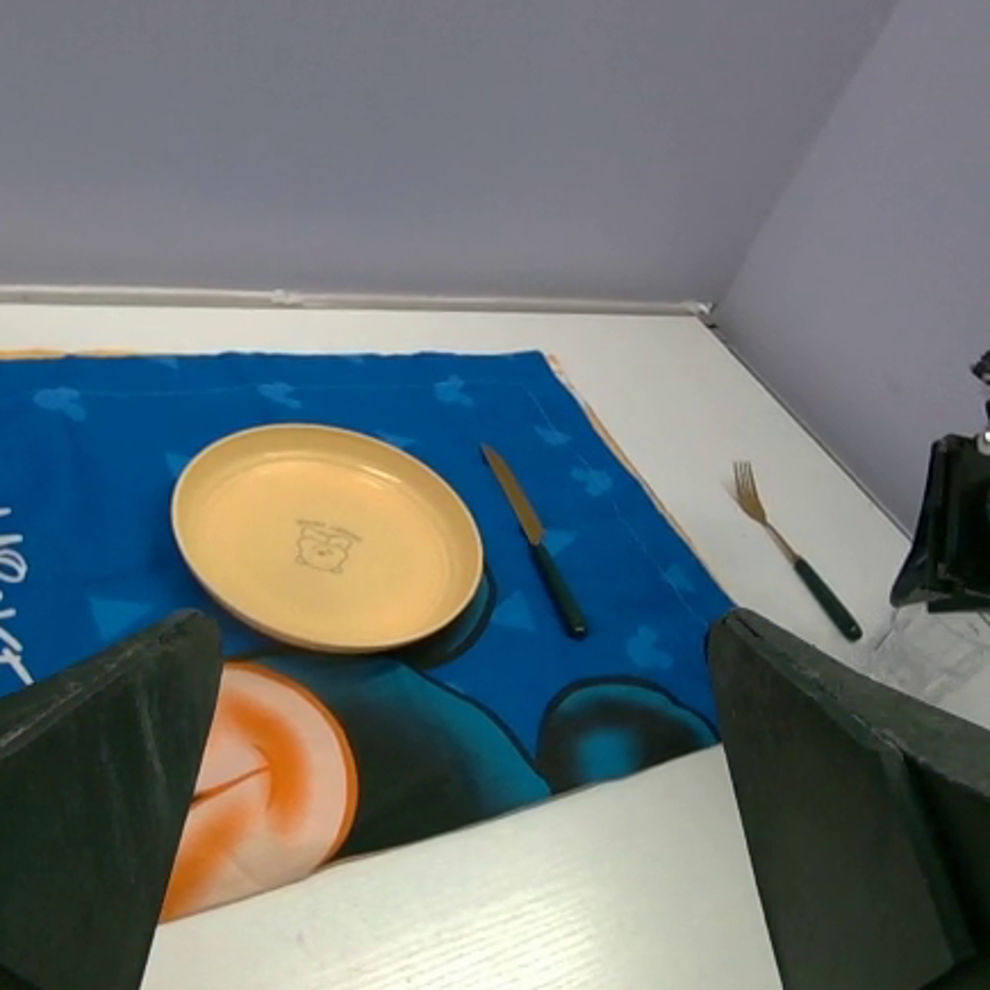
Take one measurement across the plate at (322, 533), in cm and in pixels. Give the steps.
Physical span ≈ 19.8 cm
Opposite edges: (187, 469), (464, 607)
Span in the image = √((464 - 187)² + (607 - 469)²) = 309 px
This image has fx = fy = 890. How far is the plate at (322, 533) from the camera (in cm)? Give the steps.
Distance from the camera = focal length × physical span / span in the image = 890 × 19.8 / 309 = 57.0 cm
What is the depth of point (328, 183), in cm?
74.3
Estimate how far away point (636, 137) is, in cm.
84.9
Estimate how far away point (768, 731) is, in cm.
12.0
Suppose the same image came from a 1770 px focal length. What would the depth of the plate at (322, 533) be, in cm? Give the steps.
Distance from the camera = focal length × physical span / span in the image = 1770 × 19.8 / 309 = 113.4 cm
